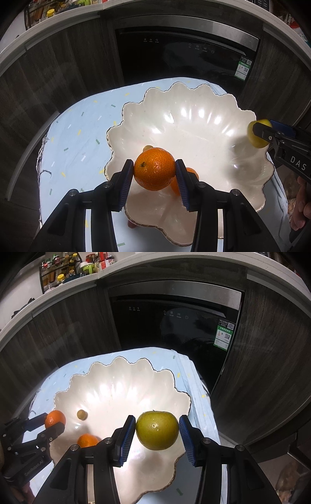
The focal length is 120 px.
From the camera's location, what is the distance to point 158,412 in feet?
0.367

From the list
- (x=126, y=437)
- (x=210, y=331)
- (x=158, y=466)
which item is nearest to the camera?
(x=126, y=437)

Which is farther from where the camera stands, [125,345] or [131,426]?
[125,345]

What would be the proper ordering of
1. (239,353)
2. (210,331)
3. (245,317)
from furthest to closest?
(210,331), (239,353), (245,317)

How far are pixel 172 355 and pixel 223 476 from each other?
0.312 meters

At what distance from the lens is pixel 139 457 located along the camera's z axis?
0.172m

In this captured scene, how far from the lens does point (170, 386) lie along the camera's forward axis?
200mm

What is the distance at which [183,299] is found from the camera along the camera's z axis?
0.265 metres

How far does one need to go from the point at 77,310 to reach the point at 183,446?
2.218 ft

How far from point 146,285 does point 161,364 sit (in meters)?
0.288

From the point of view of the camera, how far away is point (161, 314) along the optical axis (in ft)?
1.154

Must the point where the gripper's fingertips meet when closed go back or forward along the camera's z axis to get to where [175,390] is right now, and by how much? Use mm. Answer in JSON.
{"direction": "forward", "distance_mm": 62}

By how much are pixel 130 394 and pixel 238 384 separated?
0.318 meters

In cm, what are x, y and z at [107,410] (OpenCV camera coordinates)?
(-10.9, 5.5, 24.0)

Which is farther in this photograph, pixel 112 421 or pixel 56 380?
pixel 56 380

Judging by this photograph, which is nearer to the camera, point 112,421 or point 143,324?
point 112,421

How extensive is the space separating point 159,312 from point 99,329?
0.407 m

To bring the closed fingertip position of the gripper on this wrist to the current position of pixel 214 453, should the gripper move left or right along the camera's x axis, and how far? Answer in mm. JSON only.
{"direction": "right", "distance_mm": 35}

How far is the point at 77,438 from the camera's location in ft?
0.630

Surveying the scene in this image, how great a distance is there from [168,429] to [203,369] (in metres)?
0.335

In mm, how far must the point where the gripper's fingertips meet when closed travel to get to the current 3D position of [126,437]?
54

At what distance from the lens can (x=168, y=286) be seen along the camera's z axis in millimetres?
251

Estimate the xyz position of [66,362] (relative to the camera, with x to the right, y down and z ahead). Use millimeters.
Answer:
(-497, -128, 506)

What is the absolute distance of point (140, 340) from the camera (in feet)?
1.754

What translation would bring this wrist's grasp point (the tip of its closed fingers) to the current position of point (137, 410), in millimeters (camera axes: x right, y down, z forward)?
(-41, 12, 105)

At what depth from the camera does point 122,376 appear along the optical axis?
0.836 ft

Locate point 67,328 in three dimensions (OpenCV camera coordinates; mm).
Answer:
(-446, -288, 411)
